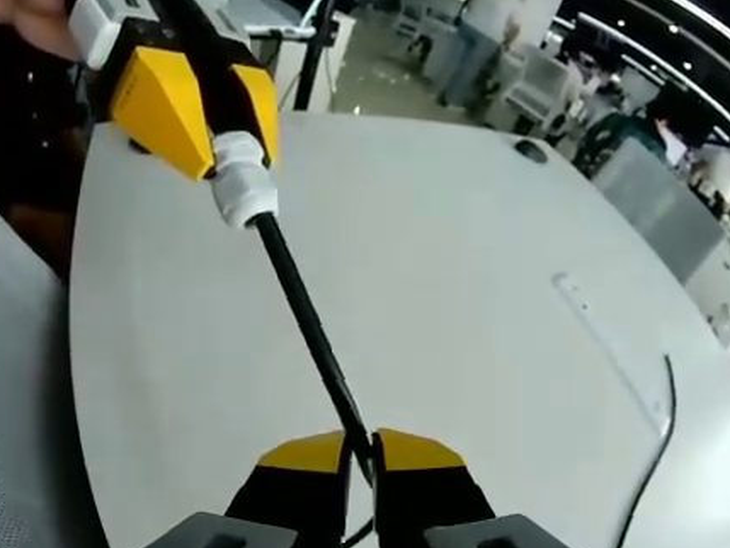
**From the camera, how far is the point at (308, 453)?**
about 8.5 cm

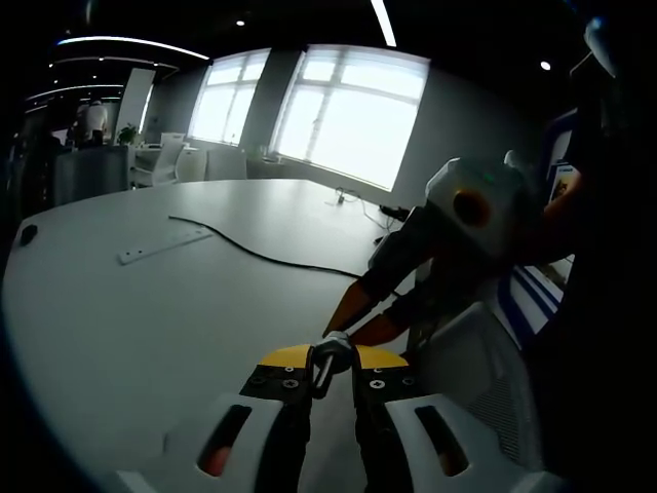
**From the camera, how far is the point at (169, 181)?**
about 209.3 cm

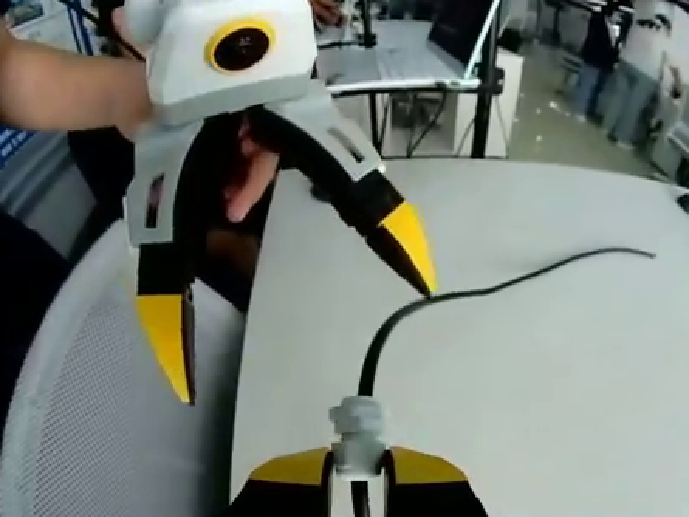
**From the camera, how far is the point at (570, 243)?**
about 39.0 cm

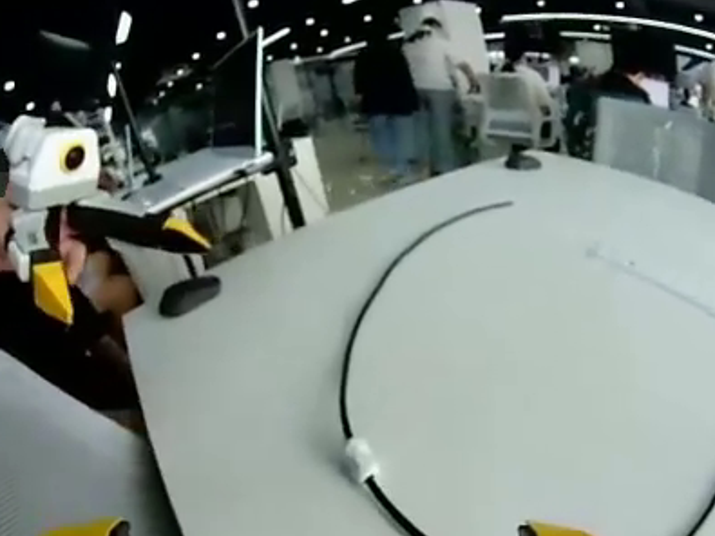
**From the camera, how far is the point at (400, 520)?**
about 20.2 cm

